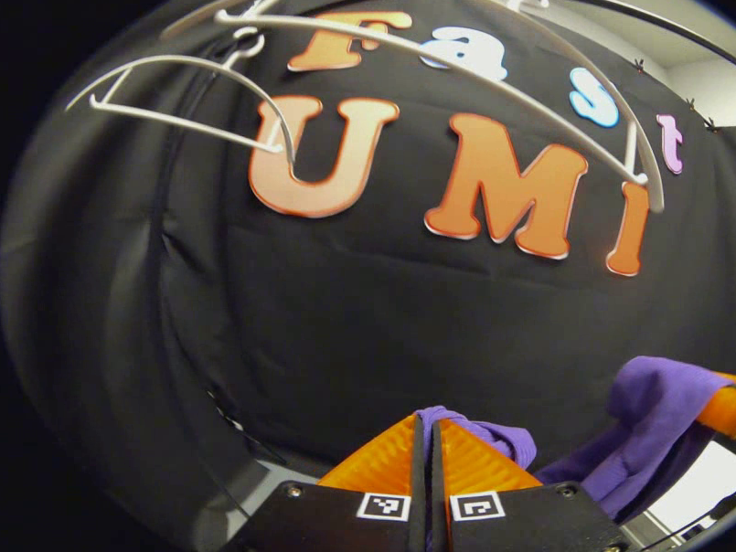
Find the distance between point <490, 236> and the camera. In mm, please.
Approximately 620 mm.
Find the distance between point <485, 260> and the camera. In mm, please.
Approximately 639 mm.
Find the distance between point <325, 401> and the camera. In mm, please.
Approximately 777 mm.
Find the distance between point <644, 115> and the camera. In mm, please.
Approximately 439 mm.
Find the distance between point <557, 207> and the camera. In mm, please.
Approximately 575 mm.
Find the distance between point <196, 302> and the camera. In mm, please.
Approximately 769 mm.
